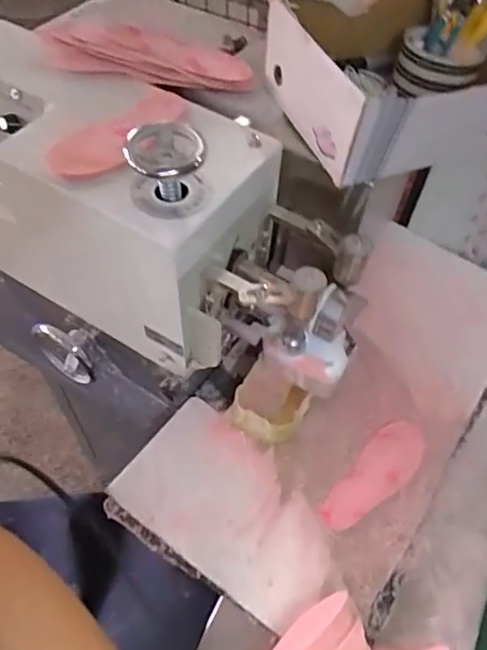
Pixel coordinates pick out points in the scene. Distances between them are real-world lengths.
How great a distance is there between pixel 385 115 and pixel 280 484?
1.283 feet

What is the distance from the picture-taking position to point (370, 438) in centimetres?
62.2

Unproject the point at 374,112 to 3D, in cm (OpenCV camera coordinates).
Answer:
(10.9, -17.6, 44.5)

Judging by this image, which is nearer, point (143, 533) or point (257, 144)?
point (257, 144)

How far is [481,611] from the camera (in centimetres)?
53.6

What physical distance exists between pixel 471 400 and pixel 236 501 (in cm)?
31.5

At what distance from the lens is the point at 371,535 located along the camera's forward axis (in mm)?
563

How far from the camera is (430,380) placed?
66.4 centimetres

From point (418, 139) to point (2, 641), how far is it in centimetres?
50.3

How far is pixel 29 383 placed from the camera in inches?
55.54

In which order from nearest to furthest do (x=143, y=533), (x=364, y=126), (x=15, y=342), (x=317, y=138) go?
(x=364, y=126)
(x=317, y=138)
(x=143, y=533)
(x=15, y=342)

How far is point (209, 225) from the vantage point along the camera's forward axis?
0.460 meters

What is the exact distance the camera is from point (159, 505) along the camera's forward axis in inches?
22.70

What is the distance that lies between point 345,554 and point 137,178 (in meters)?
0.427

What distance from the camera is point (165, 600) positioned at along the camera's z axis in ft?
1.740

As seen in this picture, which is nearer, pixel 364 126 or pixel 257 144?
pixel 364 126

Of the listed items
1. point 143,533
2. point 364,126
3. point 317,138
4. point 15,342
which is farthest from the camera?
point 15,342

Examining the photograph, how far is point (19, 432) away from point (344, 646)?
113.6 centimetres

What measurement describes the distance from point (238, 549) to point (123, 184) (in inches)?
15.10

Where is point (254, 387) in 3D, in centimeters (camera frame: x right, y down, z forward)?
(1.5, 8.2, 69.6)

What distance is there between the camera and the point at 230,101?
562mm

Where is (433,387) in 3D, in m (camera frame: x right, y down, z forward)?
(0.236, 0.078, 0.656)

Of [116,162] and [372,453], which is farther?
[372,453]
